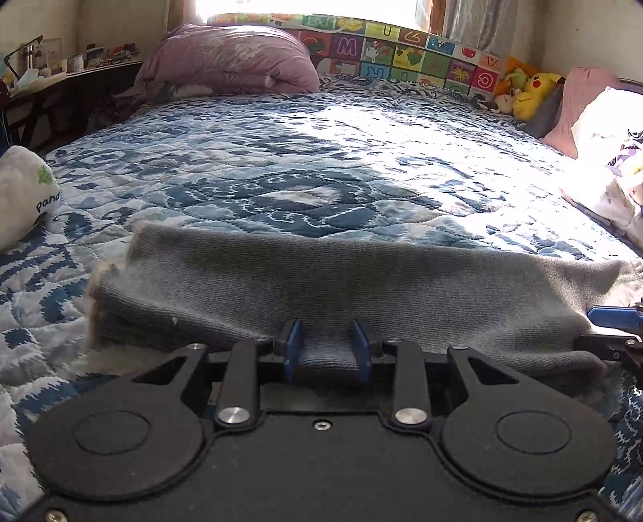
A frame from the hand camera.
1. Which is nearer to us in this shot, the surface at (406, 70) or the surface at (183, 260)?
the surface at (183, 260)
2. delta depth the surface at (324, 20) vs the grey garment at (346, 281)?
40.7 inches
3. Quick one: depth of the surface at (405, 68)?
55.4 inches
4. the surface at (231, 131) or the surface at (322, 44) nearer to camera
the surface at (231, 131)
5. please estimate depth for the surface at (332, 279)
6.5 inches
